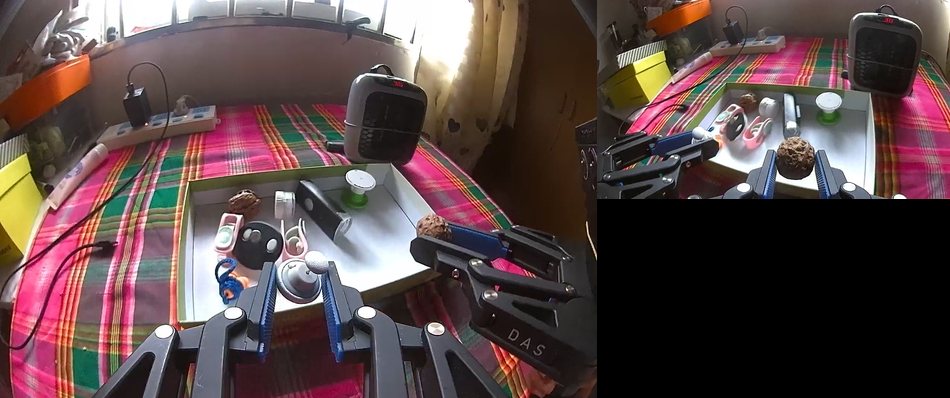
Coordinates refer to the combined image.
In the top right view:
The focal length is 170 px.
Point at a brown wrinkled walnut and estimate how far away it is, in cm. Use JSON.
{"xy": [794, 161], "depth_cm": 10.7}
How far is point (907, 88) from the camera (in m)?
0.222
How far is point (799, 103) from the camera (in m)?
0.266
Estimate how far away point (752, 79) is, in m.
0.347
